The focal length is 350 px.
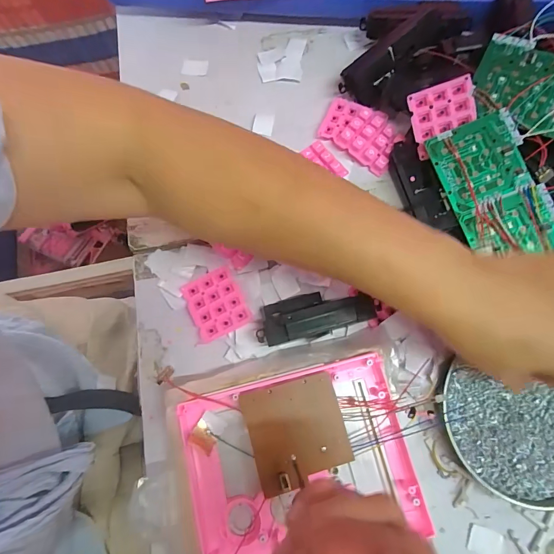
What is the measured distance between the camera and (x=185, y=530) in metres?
0.252

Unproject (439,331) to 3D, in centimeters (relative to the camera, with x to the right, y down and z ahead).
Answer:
(10.4, 3.5, 22.2)

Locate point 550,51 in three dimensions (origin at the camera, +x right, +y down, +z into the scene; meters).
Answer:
(0.234, -0.193, 0.296)

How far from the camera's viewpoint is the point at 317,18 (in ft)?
1.287

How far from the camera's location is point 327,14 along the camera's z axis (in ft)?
1.268

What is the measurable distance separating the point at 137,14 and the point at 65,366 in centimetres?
41.2

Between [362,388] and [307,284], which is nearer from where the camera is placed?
[362,388]

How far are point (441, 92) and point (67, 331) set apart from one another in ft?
1.505

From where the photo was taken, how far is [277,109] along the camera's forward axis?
37.7 centimetres

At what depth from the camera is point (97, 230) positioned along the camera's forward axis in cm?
98.3

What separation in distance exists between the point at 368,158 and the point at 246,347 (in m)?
0.219

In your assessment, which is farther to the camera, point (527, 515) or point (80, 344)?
point (80, 344)

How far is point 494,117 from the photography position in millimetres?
301

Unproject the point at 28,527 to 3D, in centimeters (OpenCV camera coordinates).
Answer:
(-15.4, 15.5, 21.4)

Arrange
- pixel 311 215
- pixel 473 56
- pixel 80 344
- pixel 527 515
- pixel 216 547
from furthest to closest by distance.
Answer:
pixel 80 344
pixel 473 56
pixel 527 515
pixel 216 547
pixel 311 215

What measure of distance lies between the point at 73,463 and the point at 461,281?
30.5 centimetres

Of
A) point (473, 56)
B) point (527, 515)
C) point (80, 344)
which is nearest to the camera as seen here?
point (527, 515)

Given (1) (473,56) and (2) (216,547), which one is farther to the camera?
(1) (473,56)

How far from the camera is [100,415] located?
1.168 feet

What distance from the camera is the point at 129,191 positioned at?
21.0 cm

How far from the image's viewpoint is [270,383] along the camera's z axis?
273mm

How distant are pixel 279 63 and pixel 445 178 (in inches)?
9.03

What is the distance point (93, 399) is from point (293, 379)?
0.206m
